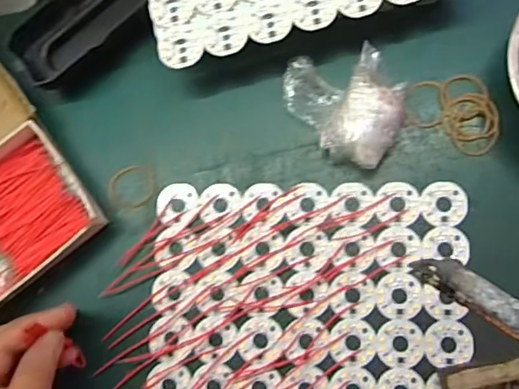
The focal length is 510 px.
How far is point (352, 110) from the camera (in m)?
0.334
